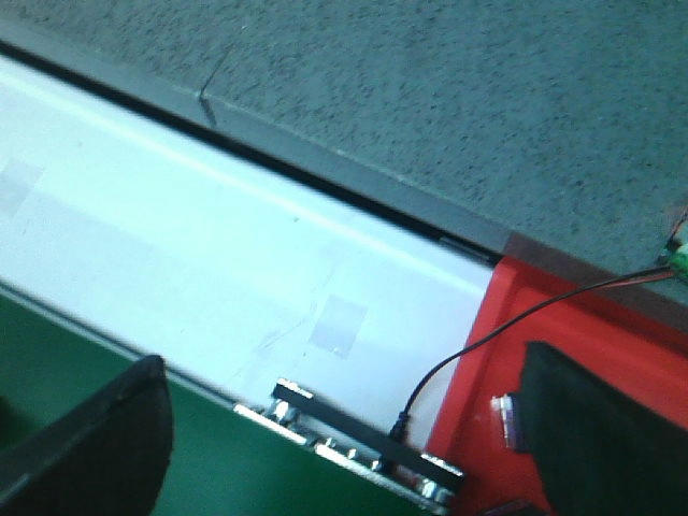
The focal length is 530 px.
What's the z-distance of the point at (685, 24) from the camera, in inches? 13.7
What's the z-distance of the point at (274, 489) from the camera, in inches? 11.1
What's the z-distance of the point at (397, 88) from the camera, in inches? 13.0
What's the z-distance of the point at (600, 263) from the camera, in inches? 11.6
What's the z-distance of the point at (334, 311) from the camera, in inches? 15.1
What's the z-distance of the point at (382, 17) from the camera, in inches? 13.7
